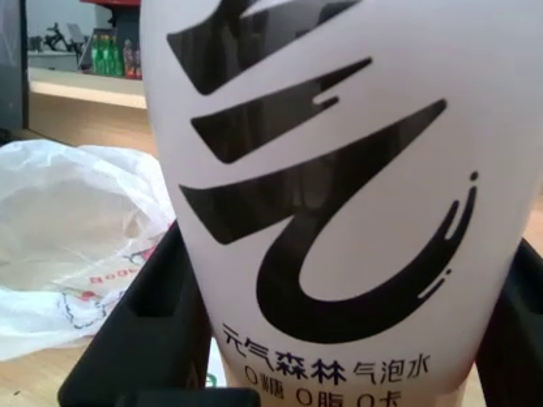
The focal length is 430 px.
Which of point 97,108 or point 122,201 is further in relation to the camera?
point 97,108

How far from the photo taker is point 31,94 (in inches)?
35.59

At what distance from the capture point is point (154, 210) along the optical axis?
0.60 meters

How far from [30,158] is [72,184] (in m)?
0.06

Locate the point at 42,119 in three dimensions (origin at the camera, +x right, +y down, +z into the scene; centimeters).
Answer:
(-47.6, -17.6, 92.5)

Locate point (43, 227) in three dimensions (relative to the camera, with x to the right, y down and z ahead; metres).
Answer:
(-0.300, 0.032, 0.587)

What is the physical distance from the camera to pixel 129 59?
7.779 feet

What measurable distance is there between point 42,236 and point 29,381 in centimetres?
25.2

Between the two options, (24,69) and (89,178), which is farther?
(24,69)

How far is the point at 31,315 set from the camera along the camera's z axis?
16.31 inches

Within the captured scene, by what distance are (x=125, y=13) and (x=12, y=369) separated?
2.36m

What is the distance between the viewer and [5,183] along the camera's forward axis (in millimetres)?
538

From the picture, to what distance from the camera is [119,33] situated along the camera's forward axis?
2.43 metres

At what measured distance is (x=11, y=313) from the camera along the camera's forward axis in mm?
413

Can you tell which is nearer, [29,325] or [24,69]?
[29,325]

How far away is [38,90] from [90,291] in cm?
44.0

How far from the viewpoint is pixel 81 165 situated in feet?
1.86
